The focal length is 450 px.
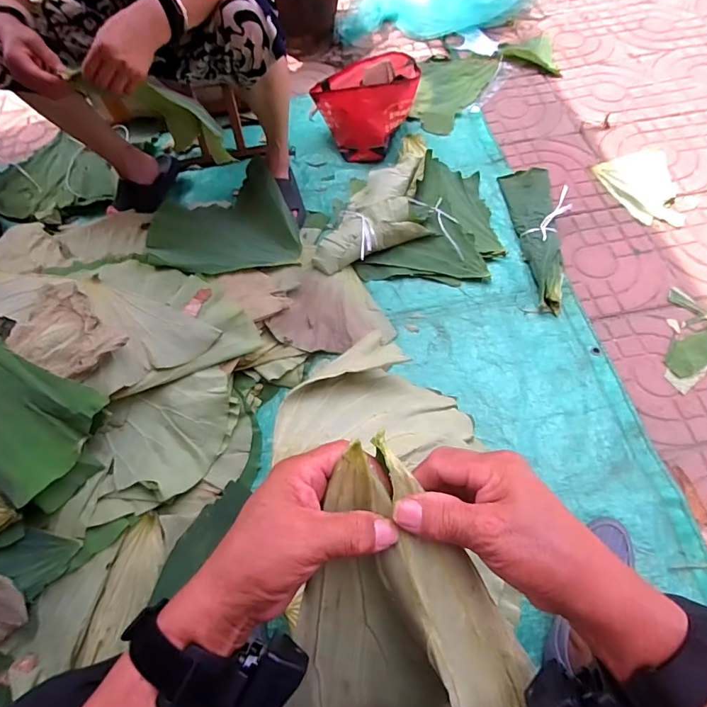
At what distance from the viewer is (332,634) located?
343 mm

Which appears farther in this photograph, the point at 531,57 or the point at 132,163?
the point at 531,57

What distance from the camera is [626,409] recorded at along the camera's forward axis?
0.880 metres

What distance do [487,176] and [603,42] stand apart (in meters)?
0.742

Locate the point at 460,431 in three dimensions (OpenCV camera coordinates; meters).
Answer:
(0.153, 0.111, 0.640)

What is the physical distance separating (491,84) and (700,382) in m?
1.028

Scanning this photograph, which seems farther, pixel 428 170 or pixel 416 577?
pixel 428 170

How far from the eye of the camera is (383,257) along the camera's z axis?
1072 mm

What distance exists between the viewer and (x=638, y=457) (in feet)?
2.732

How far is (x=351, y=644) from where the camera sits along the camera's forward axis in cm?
35.6

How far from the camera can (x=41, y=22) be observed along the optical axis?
2.769ft

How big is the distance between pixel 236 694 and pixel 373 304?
829 millimetres

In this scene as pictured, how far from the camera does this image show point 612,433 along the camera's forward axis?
0.861m

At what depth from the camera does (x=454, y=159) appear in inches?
49.38

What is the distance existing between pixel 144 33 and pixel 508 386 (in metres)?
0.878

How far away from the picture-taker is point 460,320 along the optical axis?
1.006m

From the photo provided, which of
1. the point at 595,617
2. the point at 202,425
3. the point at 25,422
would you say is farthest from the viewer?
the point at 202,425

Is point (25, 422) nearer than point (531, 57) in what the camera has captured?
Yes

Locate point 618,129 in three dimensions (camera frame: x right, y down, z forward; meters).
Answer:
(0.736, -0.623, 1.241)

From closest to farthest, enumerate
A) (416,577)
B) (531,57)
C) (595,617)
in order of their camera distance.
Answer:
(595,617), (416,577), (531,57)

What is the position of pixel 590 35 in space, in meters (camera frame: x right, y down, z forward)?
(0.778, -1.046, 1.463)

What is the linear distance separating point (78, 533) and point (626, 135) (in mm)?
1592

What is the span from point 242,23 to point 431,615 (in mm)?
905
